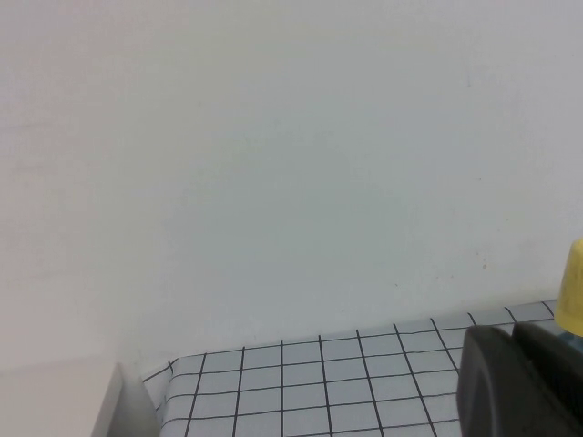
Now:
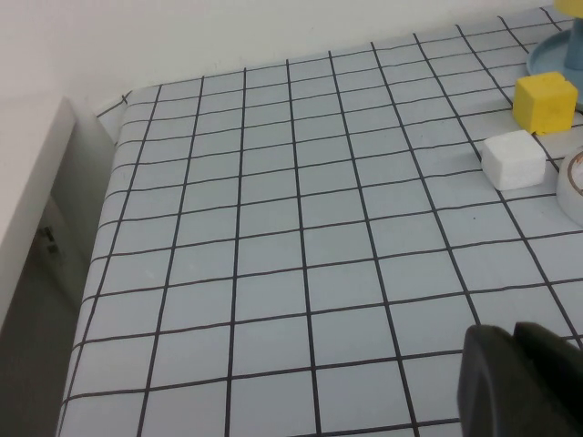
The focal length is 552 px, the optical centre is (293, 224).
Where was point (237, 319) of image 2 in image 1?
out of view
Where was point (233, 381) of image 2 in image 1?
out of view
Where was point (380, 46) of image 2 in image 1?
[402, 330]
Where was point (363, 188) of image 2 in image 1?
out of view
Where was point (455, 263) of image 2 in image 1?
out of view
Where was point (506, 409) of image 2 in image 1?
on the gripper
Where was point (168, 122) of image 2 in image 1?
[212, 397]
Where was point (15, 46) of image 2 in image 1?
[83, 319]
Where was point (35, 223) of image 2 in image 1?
out of view
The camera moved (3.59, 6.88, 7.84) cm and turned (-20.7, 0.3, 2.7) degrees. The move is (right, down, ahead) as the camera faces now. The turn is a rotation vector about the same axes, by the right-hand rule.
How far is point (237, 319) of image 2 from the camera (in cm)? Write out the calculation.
Match in image 1: out of view, so can't triangulate
Estimated depth ≈ 33.0 cm
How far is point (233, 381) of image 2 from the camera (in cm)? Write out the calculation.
Match in image 1: out of view, so can't triangulate
Estimated depth ≈ 29.7 cm
